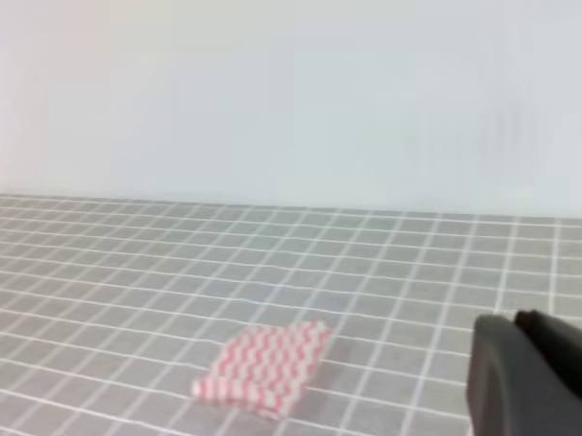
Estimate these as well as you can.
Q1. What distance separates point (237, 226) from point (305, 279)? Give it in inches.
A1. About 7.8 inches, straight-line.

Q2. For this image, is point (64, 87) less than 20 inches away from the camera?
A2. no

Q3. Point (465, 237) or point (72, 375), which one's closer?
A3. Closer: point (72, 375)

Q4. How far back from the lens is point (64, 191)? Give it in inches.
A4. That's 41.0 inches.

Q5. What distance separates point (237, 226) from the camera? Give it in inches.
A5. Estimated at 33.1 inches.

